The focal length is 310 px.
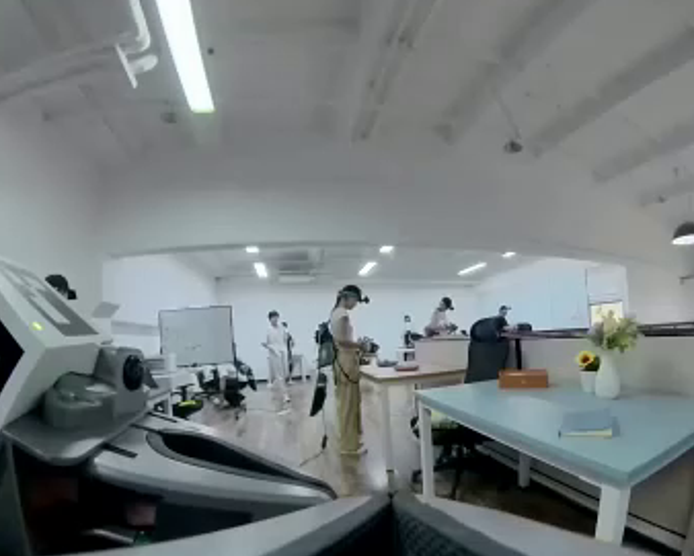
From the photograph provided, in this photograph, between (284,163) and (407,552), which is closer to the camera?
(407,552)

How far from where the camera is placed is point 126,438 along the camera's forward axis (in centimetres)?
11.0

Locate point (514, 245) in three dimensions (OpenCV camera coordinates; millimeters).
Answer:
(2181, -502, 3762)

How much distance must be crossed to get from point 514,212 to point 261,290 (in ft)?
14.254

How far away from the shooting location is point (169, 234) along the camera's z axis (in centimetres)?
309.2

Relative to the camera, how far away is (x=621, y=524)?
0.378m

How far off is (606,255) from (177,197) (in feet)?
19.773

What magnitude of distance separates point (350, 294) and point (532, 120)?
3.096 metres

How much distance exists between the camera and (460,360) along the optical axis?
2.431m

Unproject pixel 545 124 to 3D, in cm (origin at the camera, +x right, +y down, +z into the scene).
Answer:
(242.3, -209.3, 339.8)

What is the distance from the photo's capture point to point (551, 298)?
512.1 centimetres

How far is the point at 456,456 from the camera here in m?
1.727

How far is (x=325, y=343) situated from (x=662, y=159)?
5.242 meters

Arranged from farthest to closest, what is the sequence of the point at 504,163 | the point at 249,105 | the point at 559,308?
the point at 559,308
the point at 504,163
the point at 249,105

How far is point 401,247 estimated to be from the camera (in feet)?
11.494

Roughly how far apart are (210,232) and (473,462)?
320.5 centimetres

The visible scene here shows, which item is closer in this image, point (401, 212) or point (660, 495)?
point (660, 495)

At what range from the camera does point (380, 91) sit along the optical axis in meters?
2.871

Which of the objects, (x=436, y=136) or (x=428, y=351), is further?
(x=436, y=136)

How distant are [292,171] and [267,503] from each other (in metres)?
3.591

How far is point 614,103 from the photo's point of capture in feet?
8.594

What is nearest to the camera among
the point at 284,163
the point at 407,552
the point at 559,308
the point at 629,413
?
the point at 407,552

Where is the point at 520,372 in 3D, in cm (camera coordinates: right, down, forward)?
(86.9, 45.6, 134.6)
